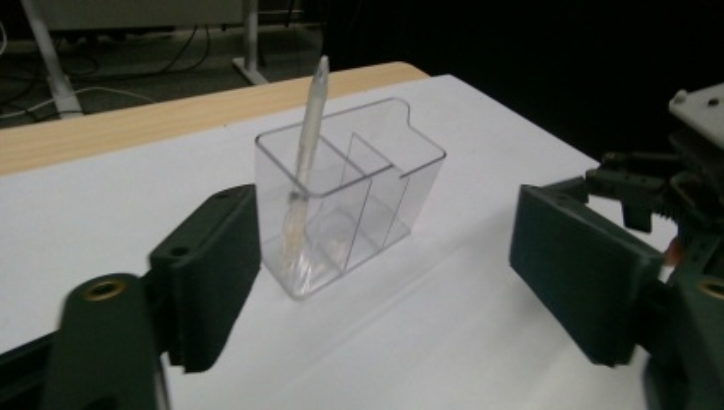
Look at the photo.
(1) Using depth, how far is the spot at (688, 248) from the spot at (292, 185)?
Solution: 22.3 centimeters
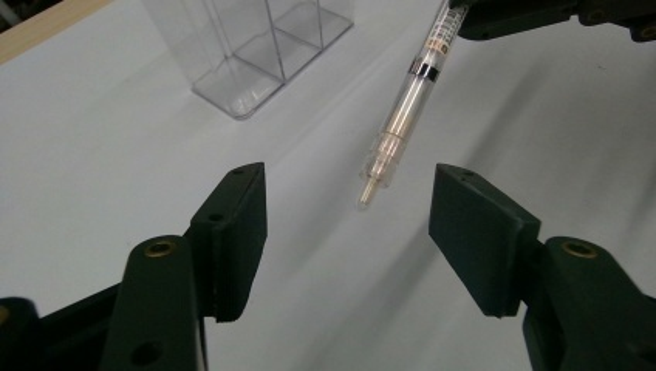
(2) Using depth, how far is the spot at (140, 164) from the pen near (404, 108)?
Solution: 17.1 centimeters
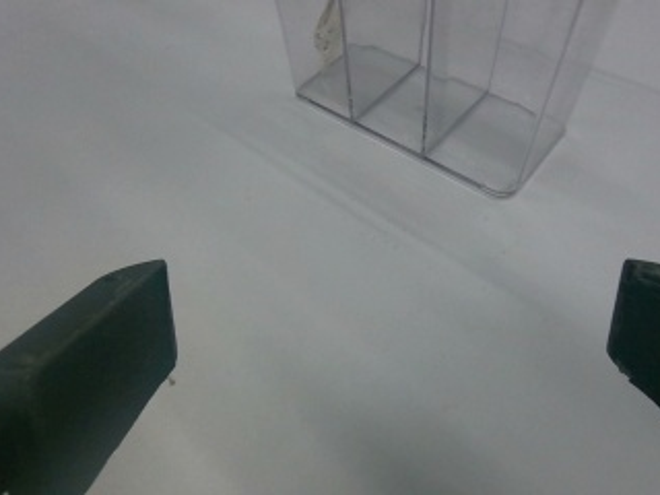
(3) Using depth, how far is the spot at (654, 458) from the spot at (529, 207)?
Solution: 9.6 centimeters
